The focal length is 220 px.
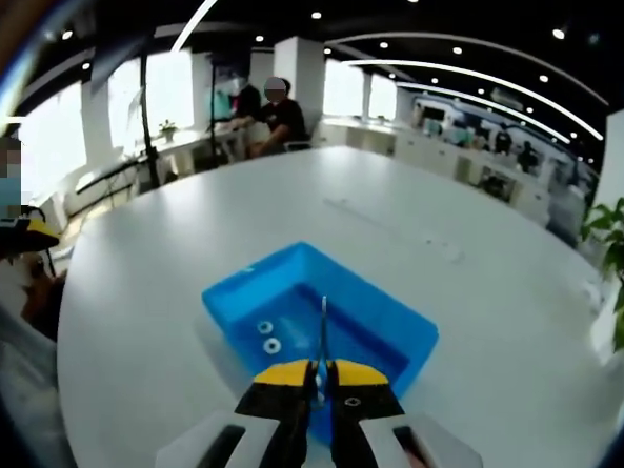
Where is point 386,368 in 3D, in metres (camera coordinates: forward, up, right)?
(0.168, -0.122, 0.068)

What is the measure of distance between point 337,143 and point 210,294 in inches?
127.07

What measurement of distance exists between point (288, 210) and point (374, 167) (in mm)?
457

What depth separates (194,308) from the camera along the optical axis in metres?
0.220

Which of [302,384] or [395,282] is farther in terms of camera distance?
[395,282]

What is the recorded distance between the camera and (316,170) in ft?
2.196

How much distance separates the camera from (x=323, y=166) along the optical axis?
715mm

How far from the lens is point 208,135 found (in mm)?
1896

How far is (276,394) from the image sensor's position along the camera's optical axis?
0.064 metres

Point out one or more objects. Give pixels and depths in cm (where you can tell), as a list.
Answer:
- container [382, 324]: 18.5 cm
- tweezers [324, 328]

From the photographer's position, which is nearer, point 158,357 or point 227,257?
point 158,357

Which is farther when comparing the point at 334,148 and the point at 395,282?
the point at 334,148

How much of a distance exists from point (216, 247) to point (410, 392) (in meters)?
0.316

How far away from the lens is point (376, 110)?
15.700 feet

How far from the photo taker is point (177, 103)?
8.639ft

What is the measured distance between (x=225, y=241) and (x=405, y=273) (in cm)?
27.5

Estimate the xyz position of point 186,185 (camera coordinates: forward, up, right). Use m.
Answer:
(0.582, 0.150, -0.374)

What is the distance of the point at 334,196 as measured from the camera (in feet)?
1.638
